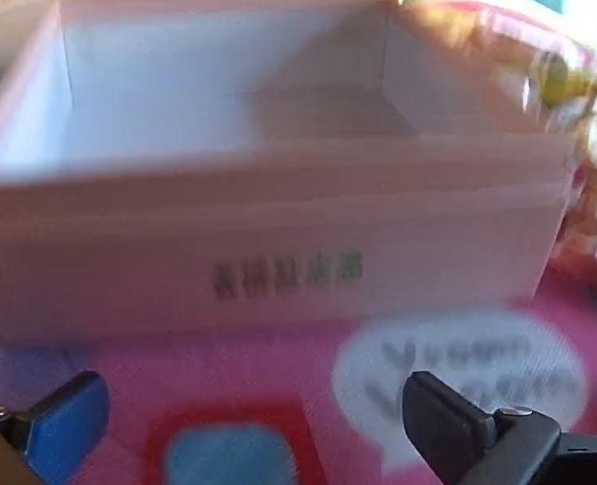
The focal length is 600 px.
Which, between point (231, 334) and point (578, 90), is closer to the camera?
point (231, 334)

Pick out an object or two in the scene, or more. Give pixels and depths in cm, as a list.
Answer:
- pink box (265, 179): 16.8 cm

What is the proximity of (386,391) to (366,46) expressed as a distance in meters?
0.229

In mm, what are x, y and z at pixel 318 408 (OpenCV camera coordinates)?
(6, 50, 177)

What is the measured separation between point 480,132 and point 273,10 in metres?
0.142

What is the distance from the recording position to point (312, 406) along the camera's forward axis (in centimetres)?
17.8

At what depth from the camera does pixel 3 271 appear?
170 mm

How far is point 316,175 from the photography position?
0.171m

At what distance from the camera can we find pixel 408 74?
32.1 centimetres

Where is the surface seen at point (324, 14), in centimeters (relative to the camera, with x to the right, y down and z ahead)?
(1.6, -12.9, 32.5)

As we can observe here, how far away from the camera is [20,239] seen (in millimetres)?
164

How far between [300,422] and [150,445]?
4.4cm

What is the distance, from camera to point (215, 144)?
0.306 meters

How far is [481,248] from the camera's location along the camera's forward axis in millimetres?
202

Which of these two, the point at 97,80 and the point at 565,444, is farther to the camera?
the point at 97,80

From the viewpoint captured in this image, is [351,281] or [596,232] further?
[596,232]

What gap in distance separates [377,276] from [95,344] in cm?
9.8

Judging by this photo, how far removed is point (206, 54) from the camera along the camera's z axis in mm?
329
